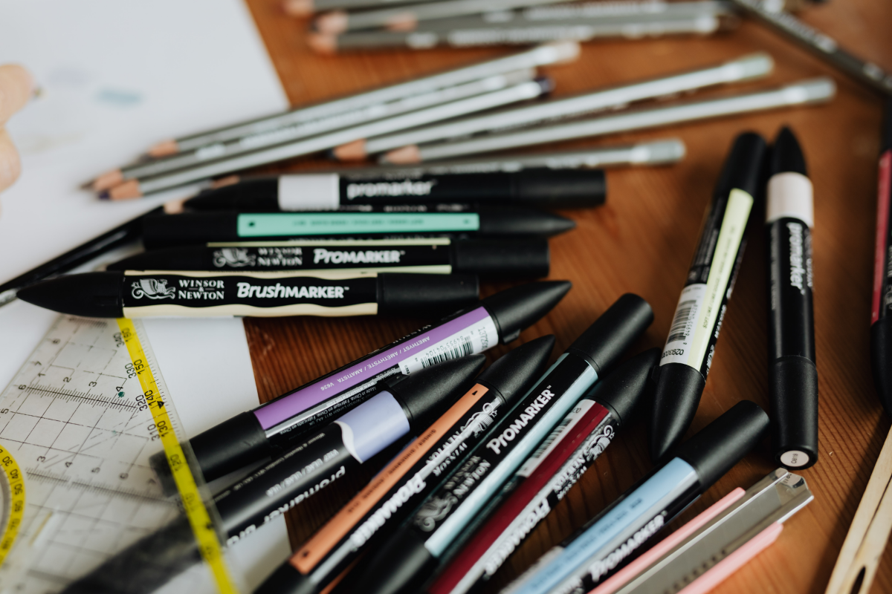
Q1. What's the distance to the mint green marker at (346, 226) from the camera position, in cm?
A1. About 28.7 cm.

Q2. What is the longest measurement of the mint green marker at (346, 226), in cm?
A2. About 15.4 cm.

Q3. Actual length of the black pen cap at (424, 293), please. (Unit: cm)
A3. About 3.4 cm.

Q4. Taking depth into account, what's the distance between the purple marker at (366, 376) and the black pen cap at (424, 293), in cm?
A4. About 3.6 cm.

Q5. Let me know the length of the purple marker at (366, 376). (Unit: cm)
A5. About 14.3 cm.

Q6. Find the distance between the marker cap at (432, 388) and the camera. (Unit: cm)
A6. About 24.6 cm.

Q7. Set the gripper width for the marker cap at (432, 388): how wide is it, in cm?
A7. About 1.4 cm.

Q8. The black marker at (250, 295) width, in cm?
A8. About 1.4 cm.

